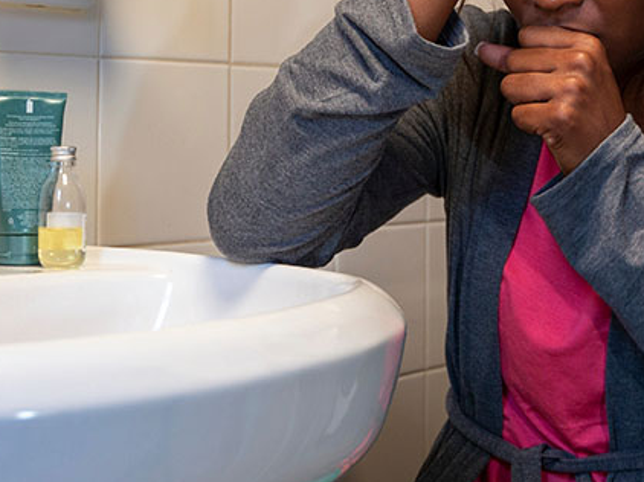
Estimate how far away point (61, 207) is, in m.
0.999
